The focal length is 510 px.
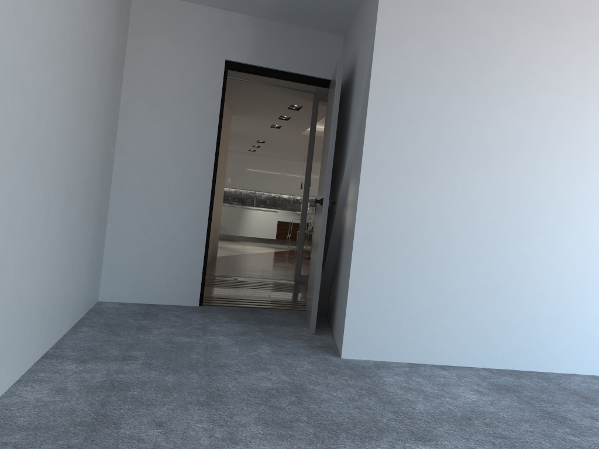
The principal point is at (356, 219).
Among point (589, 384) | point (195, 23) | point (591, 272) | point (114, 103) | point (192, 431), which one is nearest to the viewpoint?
point (192, 431)

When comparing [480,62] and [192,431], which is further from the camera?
[480,62]

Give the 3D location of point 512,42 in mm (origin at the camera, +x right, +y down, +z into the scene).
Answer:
(1004, -1134, 3295)

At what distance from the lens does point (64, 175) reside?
264 centimetres

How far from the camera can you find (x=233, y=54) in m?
4.36

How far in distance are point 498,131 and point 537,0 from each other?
2.92 ft

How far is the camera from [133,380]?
2373 millimetres

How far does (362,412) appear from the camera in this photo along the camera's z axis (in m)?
2.28

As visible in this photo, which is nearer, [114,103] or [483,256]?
[483,256]

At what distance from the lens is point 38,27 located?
6.60 ft

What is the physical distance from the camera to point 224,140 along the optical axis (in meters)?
8.40

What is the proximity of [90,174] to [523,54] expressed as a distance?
9.41 ft

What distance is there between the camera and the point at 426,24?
3.21 meters

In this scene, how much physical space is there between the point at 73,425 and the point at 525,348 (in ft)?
8.43

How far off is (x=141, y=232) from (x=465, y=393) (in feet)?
9.37

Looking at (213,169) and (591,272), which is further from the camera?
(213,169)

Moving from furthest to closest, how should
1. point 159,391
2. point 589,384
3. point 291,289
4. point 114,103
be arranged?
1. point 291,289
2. point 114,103
3. point 589,384
4. point 159,391

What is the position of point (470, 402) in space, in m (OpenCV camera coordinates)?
(0.57, 0.91, 2.57)

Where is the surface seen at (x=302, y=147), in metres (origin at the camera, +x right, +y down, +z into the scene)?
(-1.26, -1.70, 12.19)

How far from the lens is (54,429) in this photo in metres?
1.79

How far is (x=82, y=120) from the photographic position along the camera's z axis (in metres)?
2.90

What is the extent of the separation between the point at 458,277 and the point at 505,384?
2.26 feet

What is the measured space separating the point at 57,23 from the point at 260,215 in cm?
1251
